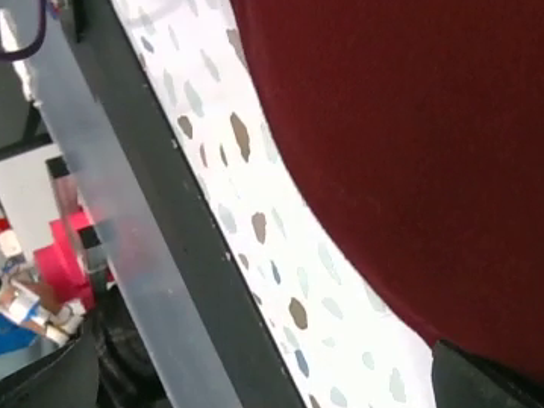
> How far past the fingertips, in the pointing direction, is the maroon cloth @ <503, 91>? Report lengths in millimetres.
7mm
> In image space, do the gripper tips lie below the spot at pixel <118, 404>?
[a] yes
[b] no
b
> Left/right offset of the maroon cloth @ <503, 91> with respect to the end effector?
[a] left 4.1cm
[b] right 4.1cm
b
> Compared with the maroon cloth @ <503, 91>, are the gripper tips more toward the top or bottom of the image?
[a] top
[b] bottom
b
